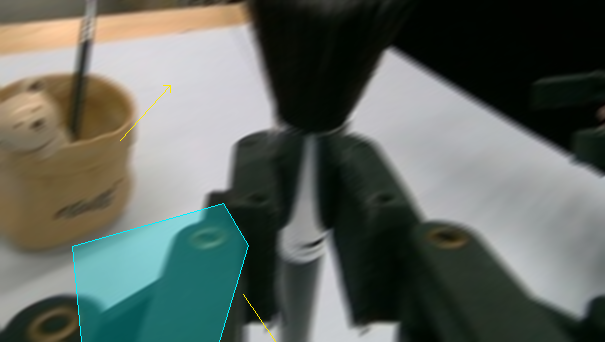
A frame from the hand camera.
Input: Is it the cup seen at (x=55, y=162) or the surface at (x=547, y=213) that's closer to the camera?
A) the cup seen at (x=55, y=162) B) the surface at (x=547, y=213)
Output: A
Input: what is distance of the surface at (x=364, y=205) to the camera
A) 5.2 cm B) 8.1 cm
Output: B
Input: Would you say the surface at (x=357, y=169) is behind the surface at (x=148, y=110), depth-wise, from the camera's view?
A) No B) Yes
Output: A
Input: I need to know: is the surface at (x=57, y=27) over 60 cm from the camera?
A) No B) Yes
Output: A
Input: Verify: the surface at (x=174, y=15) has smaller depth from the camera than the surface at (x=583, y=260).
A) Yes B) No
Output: B
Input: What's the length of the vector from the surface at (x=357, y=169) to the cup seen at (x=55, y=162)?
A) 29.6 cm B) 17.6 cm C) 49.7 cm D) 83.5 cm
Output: B
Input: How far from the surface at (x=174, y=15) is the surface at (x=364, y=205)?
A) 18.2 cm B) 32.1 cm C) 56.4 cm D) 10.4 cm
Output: C
